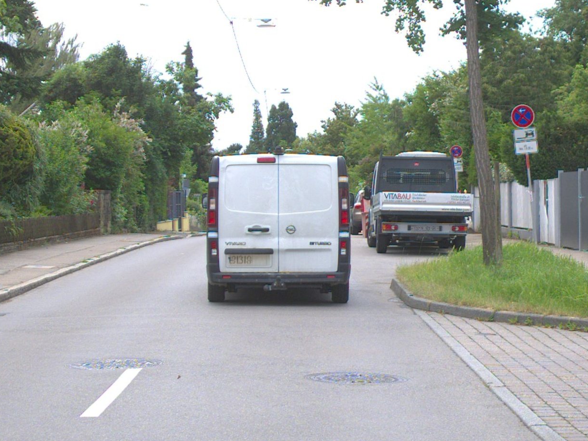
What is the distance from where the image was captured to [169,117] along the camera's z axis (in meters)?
65.7

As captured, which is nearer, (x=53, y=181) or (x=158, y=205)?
(x=53, y=181)

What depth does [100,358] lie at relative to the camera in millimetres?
14228

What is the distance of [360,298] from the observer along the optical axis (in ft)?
68.5

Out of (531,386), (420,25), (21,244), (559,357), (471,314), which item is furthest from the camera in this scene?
(21,244)

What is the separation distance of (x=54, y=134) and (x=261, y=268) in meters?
20.0

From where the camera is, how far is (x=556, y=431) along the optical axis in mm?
10246

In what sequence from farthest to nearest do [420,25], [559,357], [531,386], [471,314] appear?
[420,25] → [471,314] → [559,357] → [531,386]

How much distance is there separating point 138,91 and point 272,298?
44157 mm

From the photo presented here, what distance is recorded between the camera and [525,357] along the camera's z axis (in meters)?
14.6

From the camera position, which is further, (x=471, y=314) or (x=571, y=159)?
(x=571, y=159)

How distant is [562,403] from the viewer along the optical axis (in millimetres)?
11651

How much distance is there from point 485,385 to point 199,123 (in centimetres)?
5635

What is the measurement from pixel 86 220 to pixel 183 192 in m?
33.0

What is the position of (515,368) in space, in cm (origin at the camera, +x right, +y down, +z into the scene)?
(187, 124, 1376)

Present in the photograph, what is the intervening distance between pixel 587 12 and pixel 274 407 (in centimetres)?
5896

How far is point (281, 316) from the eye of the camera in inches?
736

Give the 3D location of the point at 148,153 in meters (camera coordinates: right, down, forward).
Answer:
(-5.10, -2.35, 57.58)

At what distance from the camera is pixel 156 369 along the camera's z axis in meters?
13.4

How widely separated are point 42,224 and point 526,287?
20.2 m

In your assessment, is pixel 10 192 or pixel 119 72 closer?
pixel 10 192

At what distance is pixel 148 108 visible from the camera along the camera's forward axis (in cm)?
5861

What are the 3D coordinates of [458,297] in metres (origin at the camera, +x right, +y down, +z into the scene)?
(1.97, 0.91, 19.68)
